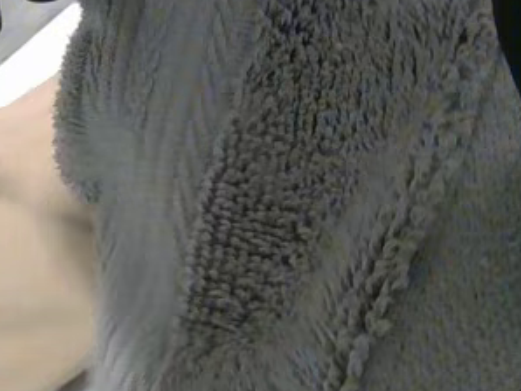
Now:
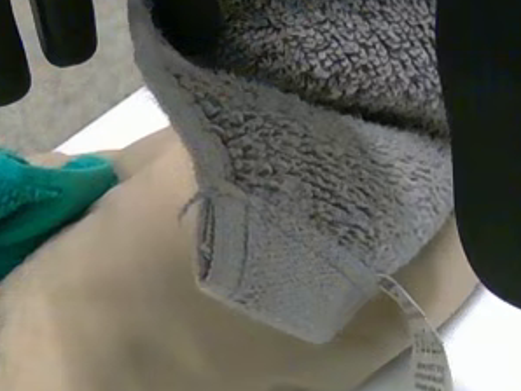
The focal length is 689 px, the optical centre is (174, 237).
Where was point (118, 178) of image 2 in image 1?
out of view
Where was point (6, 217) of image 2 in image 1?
out of view
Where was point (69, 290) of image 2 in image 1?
out of view
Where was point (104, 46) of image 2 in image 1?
out of view
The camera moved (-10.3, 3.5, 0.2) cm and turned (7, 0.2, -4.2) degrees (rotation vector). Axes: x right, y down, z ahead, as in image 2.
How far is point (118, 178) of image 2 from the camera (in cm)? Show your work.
Same point in image 1: out of view, so can't triangulate
Depth by eye ≈ 31.7 cm
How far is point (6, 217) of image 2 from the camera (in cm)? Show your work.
Same point in image 1: out of view, so can't triangulate
Depth by eye ≈ 28.7 cm
